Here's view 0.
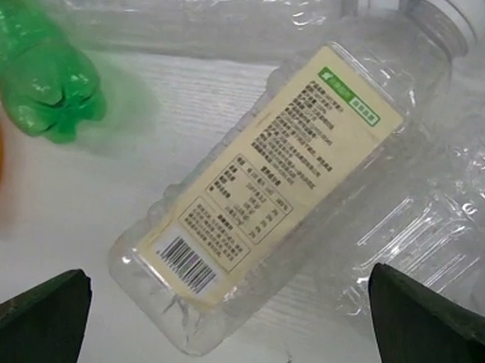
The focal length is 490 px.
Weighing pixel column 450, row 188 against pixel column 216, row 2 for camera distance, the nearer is pixel column 450, row 188.
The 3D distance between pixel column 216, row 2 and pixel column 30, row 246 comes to 22.4 cm.
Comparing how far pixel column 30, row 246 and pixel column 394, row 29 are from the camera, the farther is pixel column 30, row 246.
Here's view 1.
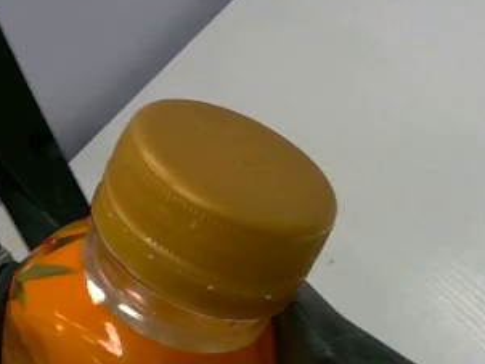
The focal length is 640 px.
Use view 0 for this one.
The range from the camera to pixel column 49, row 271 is 36.4 cm.
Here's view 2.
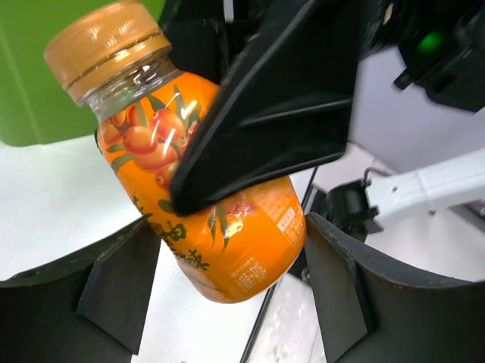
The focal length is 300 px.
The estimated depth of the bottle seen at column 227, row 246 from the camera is 11.7 cm.
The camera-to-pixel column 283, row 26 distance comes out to 9.7 cm.
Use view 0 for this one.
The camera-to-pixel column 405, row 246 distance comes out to 27.1 cm.
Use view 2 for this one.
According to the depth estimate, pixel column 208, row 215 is 11.5 cm from the camera.
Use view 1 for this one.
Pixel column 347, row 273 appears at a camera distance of 50.4 cm.
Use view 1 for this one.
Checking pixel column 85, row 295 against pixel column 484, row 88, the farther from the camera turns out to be pixel column 484, row 88.
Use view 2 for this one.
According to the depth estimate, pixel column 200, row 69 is 13.9 cm from the camera.
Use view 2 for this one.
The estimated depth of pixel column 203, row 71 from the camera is 14.0 cm.
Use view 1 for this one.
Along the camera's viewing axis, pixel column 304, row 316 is 10.4 cm out.
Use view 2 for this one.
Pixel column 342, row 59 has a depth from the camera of 11.2 cm.
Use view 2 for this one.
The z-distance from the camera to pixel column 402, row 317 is 5.7 cm.
